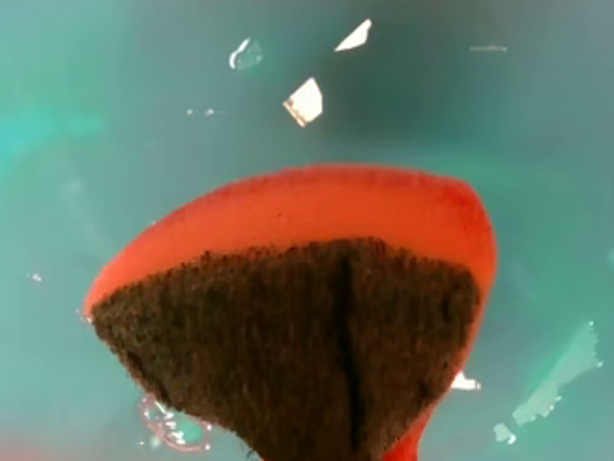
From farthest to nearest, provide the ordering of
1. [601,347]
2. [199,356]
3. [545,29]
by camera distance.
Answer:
[601,347], [545,29], [199,356]

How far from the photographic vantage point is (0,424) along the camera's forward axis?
0.800 ft

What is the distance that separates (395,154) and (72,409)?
0.522ft

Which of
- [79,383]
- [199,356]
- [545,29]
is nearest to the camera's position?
[199,356]

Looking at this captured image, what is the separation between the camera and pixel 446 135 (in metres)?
0.171

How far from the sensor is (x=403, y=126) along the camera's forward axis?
0.566 feet

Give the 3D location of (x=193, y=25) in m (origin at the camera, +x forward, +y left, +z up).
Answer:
(0.172, 0.031, 0.056)

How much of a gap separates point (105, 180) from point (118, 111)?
0.023m

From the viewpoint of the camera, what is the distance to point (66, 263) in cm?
20.9

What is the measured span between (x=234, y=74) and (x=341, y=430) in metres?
0.123

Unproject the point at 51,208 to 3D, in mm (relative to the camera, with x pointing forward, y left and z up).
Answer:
(202, 83, 7)

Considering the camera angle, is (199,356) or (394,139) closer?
(199,356)

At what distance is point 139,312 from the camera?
3.26 inches

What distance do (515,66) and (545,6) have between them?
1.6 centimetres

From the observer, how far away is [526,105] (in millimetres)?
164

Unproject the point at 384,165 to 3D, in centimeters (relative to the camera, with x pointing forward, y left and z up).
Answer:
(17.7, -2.3, 1.9)

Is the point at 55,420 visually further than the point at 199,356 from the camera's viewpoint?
Yes

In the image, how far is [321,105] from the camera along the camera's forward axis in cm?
17.4

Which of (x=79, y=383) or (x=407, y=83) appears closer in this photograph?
(x=407, y=83)

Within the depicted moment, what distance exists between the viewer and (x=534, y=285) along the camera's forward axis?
18.3 centimetres

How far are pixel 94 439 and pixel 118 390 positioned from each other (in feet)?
0.096

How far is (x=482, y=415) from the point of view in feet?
0.668

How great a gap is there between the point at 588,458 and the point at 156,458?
162 mm
